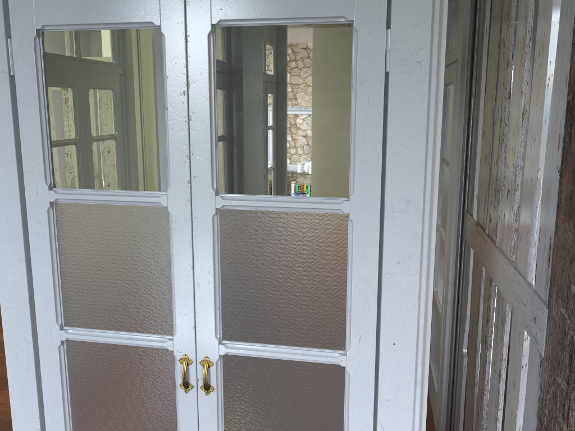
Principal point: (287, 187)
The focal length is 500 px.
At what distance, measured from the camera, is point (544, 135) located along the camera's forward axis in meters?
1.25

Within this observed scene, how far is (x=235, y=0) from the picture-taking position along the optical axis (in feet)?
4.12

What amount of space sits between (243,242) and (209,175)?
0.68 ft

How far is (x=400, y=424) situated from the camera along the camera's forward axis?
4.44 ft

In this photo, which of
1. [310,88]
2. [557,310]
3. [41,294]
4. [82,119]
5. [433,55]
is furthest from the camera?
[41,294]

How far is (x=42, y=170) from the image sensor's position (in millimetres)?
1431

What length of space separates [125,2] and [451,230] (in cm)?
187

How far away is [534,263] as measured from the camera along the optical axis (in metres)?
1.31

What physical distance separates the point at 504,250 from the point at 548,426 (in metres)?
0.57

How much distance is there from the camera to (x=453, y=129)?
2531mm

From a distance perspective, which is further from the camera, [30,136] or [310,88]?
[30,136]

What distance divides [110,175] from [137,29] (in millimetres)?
409

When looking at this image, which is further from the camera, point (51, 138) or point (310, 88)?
point (51, 138)

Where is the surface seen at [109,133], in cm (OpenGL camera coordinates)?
(-50, 15, -139)

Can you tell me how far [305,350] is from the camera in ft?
4.56

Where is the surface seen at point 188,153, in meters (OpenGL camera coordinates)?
(-0.27, 0.09, -1.34)

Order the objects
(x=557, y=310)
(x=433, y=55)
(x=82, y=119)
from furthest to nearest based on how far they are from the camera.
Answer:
(x=82, y=119) > (x=433, y=55) > (x=557, y=310)

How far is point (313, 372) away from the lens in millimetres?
1402

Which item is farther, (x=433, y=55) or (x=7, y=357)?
(x=7, y=357)

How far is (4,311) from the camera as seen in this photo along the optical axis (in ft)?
4.99

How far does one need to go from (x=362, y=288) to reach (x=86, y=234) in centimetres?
81

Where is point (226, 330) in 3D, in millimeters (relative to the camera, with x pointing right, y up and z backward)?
(-175, -411, -1428)

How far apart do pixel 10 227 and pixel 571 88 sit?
151cm
